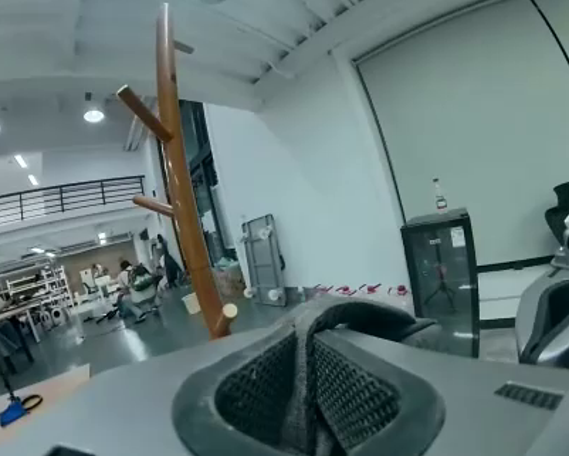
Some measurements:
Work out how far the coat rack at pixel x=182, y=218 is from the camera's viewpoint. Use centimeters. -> approximately 28.4 centimeters
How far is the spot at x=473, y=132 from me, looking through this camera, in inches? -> approximately 50.0 inches
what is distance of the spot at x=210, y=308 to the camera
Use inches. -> approximately 11.1 inches
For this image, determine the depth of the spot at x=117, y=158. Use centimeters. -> approximately 457.8 centimeters
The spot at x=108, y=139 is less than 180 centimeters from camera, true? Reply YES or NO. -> NO
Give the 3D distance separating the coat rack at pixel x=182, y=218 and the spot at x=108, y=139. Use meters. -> approximately 6.159 meters
